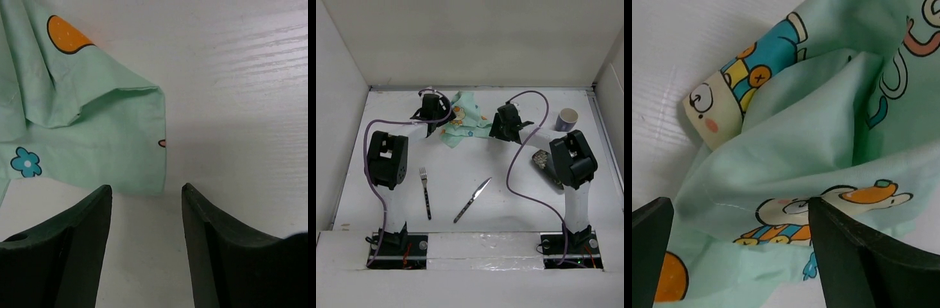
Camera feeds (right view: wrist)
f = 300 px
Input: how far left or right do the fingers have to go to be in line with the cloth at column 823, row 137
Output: 3.9 cm right
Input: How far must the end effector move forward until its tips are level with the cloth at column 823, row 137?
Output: 1.5 cm
